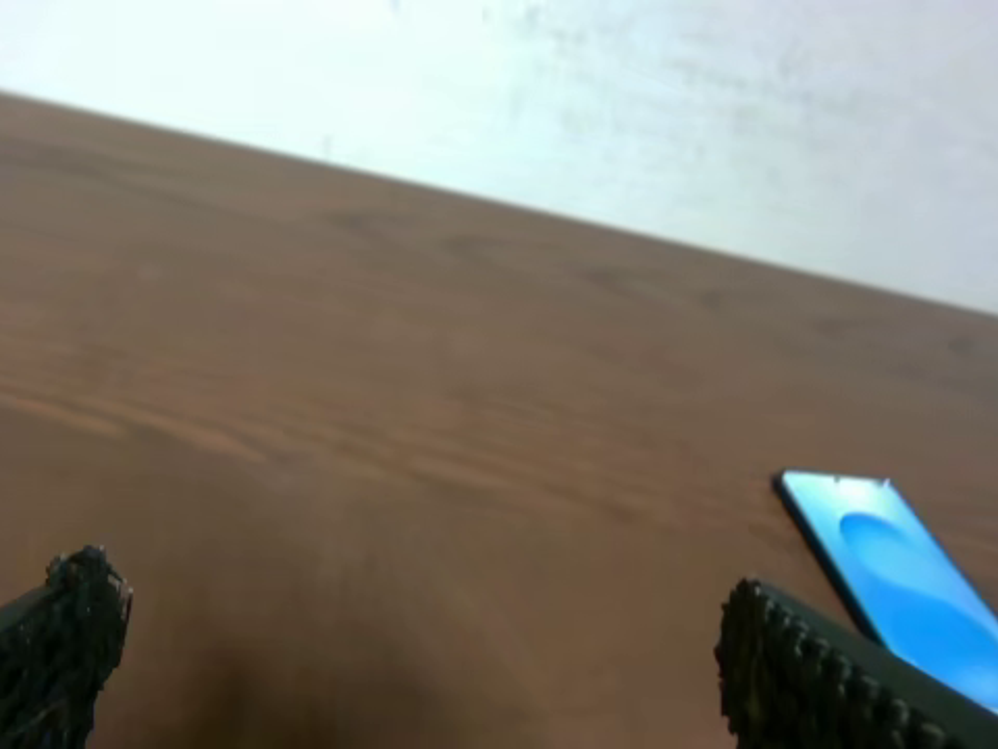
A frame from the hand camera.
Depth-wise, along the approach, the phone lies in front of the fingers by 16.2 cm.
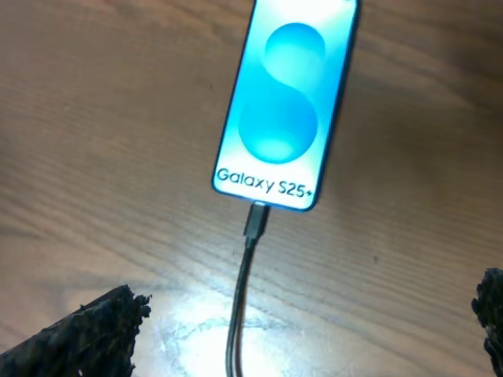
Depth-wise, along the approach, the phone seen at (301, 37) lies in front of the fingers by 18.9 cm.
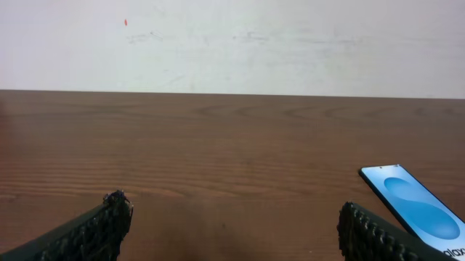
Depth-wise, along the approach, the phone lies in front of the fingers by 15.3 cm.
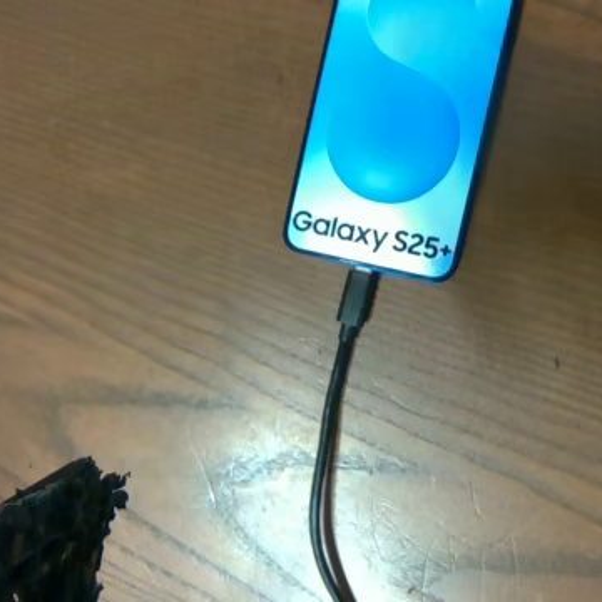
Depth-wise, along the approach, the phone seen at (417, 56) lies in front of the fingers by 17.2 cm.
